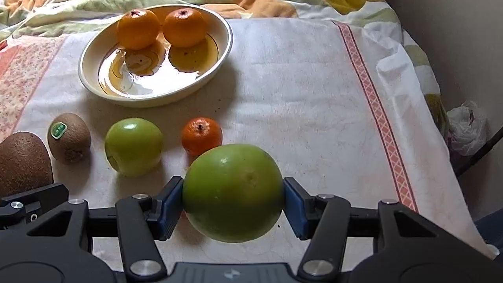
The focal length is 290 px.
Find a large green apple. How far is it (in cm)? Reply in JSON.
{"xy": [234, 186], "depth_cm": 11.6}
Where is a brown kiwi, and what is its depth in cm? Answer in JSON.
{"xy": [20, 163], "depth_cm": 14.5}
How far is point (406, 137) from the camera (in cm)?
27.7
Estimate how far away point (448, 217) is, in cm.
18.0
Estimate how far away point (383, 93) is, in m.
0.33
